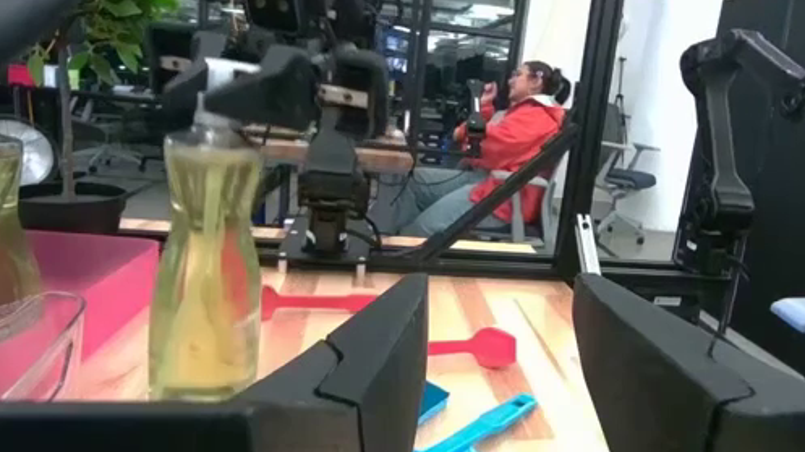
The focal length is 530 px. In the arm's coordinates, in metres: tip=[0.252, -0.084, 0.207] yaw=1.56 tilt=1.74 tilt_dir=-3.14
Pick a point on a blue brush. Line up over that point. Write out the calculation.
Blue brush: pixel (502, 417)
Going straight down, the gripper lands: below the picture
Offset right in the picture ≈ 0.042 m
Offset up in the picture ≈ 0.288 m
Picture right, in the arm's axes = (cos(yaw), sin(yaw)) = (cos(1.56), sin(1.56)) = (0.011, 1.000)
Picture up, in the arm's axes = (-sin(yaw), cos(yaw)) = (-1.000, 0.011)
Move = offset right * picture right + offset up * picture up = 0.042 * (0.011, 1.000) + 0.288 * (-1.000, 0.011) = (-0.288, 0.045) m
New position = tip + move = (0.252, -0.084) + (-0.288, 0.045) = (-0.036, -0.039) m
Distance to move = sqrt((-0.288)^2 + 0.045^2) = 0.291 m
Already lined up (within 0.02 m)? 0.291 >= 0.02, so no
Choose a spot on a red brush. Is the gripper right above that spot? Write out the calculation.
Red brush: pixel (491, 344)
Going straight down, the gripper lands: below the picture
Offset right in the picture ≈ 0.036 m
Offset up in the picture ≈ 0.387 m
Picture right, in the arm's axes = (cos(yaw), sin(yaw)) = (cos(1.56), sin(1.56)) = (0.011, 1.000)
Picture up, in the arm's axes = (-sin(yaw), cos(yaw)) = (-1.000, 0.011)
Move = offset right * picture right + offset up * picture up = 0.036 * (0.011, 1.000) + 0.387 * (-1.000, 0.011) = (-0.387, 0.040) m
New position = tip + move = (0.252, -0.084) + (-0.387, 0.040) = (-0.135, -0.044) m
Distance to move = sqrt((-0.387)^2 + 0.040^2) = 0.389 m
Lined up (within 0.02 m)? 0.389 >= 0.02, so no
